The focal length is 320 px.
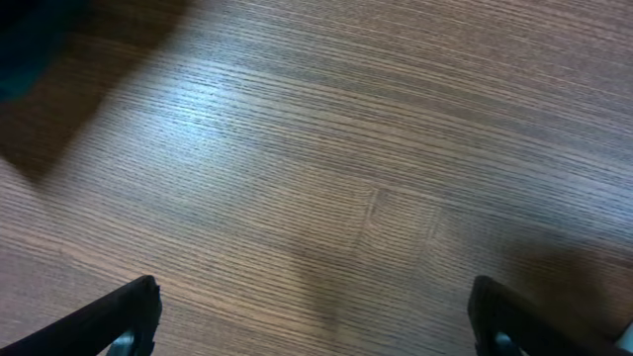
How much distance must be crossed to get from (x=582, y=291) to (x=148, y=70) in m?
0.270

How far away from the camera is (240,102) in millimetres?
176

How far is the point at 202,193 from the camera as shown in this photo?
0.181 m

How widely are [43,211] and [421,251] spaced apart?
220 mm

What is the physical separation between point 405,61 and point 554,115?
85 mm

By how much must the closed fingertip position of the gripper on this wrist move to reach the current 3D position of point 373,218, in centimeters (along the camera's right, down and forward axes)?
(3.2, -1.2, 8.3)

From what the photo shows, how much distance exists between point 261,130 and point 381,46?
3.07 inches

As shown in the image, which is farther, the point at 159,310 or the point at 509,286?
the point at 509,286

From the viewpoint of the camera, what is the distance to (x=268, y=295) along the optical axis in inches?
7.27

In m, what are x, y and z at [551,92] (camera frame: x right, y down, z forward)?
(0.124, -0.046, 0.168)

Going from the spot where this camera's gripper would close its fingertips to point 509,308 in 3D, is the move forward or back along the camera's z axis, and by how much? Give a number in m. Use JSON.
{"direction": "back", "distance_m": 0.019}

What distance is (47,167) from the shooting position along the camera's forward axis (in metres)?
0.184

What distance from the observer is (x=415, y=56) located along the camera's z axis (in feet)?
0.557

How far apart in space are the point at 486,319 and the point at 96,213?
7.91 inches

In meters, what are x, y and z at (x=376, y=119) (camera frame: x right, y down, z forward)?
(0.032, -0.032, 0.173)

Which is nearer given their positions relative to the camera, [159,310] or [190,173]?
[159,310]

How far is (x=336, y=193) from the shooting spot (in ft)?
0.583

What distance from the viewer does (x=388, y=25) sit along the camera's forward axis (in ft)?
0.554

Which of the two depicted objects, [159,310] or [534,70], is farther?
[534,70]

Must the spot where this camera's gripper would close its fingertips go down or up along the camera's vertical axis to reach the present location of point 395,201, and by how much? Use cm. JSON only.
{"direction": "up", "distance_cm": 2.1}

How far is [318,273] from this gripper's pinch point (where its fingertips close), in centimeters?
8.9

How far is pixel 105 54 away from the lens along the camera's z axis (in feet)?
0.579

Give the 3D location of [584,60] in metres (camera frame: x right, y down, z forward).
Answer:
(0.140, -0.062, 0.166)

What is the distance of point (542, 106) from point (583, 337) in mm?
146

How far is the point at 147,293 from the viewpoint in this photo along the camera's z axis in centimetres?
8.9
